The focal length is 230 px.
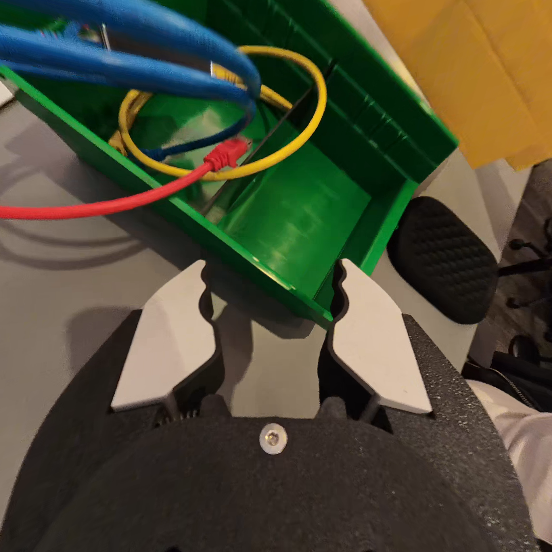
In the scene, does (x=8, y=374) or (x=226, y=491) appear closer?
(x=226, y=491)

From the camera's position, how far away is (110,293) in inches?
7.84

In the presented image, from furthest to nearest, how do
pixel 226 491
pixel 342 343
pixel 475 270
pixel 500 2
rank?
pixel 475 270 > pixel 500 2 > pixel 342 343 > pixel 226 491

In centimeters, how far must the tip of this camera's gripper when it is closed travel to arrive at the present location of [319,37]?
21.0

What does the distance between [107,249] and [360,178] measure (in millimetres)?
284

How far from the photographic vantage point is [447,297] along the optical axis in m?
0.299

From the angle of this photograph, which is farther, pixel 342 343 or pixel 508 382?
pixel 508 382

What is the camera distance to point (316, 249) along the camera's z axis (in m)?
0.269

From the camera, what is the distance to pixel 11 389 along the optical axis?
0.561ft

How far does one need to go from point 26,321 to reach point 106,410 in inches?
7.63

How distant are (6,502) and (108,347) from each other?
21.0 cm

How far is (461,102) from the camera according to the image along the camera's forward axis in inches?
8.37

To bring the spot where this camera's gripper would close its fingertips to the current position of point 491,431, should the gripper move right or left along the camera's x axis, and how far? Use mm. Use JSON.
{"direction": "right", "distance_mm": 52}

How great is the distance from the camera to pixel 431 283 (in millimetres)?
293

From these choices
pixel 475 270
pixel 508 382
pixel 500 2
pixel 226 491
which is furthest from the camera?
pixel 508 382

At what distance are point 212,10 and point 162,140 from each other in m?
0.134

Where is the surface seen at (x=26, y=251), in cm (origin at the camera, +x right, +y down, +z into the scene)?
(-19.9, -2.0, 18.5)

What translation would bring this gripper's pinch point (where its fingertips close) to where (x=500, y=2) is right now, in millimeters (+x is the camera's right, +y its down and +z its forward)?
(154, -177, 13)

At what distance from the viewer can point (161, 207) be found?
0.169m

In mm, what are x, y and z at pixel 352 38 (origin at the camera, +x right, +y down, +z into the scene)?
(64, -197, 193)

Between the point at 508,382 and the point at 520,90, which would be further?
the point at 508,382

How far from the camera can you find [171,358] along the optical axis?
0.070 m

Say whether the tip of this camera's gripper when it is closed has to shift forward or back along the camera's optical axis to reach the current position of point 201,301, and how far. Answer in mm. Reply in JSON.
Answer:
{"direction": "back", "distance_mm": 50}

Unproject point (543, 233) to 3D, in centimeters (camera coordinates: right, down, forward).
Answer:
(192.3, -30.9, 166.5)

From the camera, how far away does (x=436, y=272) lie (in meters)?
0.298

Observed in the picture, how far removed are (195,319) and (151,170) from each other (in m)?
0.201

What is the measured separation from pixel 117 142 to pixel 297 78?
0.184 meters
